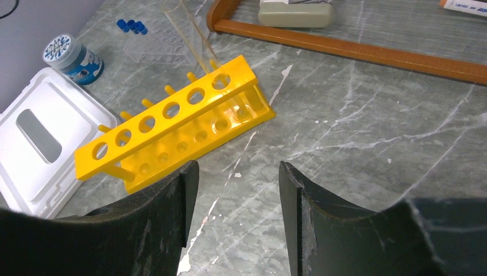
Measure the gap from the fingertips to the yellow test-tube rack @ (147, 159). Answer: Something like 0.246 m.
